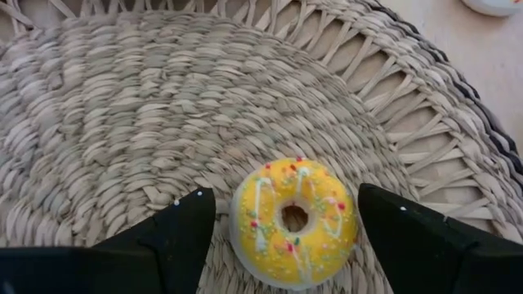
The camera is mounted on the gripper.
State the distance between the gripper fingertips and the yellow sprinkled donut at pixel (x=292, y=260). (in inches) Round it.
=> That's about 1 in.
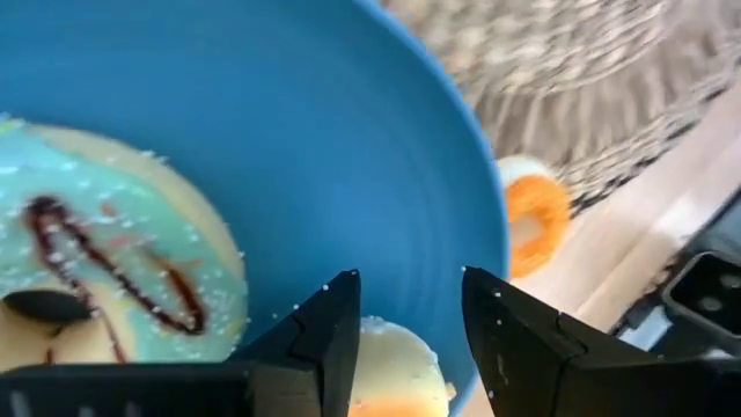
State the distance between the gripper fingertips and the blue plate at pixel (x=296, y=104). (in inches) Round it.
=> That's about 2 in.
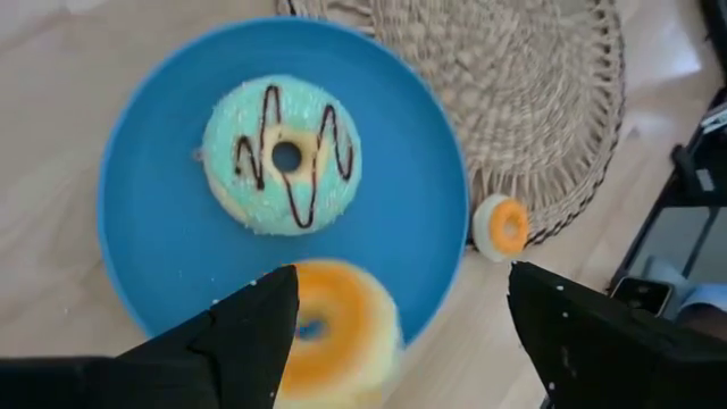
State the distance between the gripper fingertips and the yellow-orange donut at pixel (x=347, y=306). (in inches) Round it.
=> That's about 3 in.
